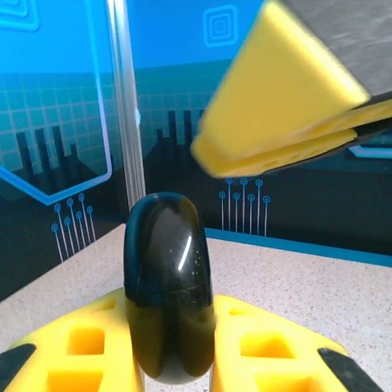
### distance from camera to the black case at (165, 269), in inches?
2.5 inches or so.

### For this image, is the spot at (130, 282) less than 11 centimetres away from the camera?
Yes.

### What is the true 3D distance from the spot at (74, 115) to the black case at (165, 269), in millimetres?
The distance is about 706 millimetres.

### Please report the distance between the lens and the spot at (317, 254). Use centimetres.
Estimated at 70.3 centimetres.

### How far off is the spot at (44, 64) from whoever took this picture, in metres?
Somewhere near 0.608 metres.

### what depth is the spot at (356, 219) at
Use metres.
It's about 0.694 metres away.

